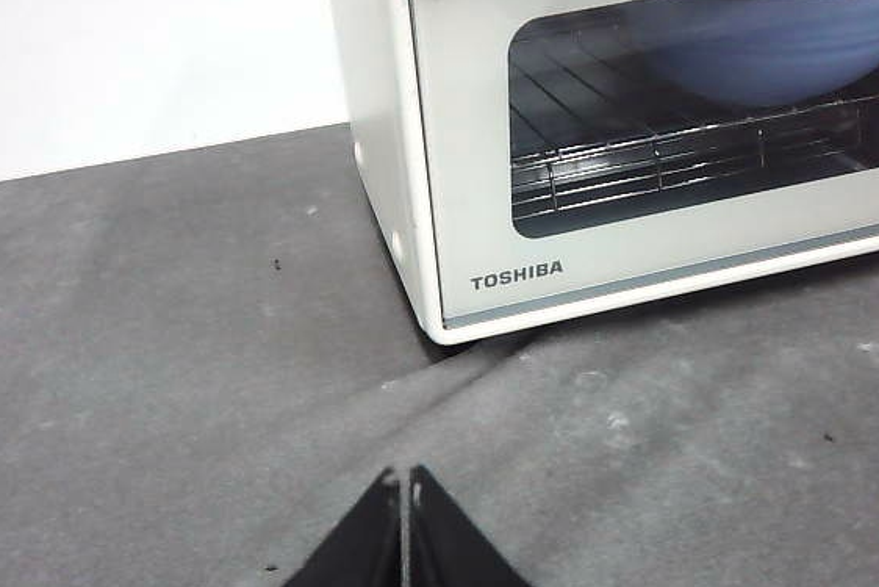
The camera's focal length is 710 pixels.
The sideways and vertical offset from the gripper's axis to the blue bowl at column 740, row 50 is 13.8 cm right and 7.1 cm up.
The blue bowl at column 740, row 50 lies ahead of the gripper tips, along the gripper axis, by 21.2 cm.
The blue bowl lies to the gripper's right.
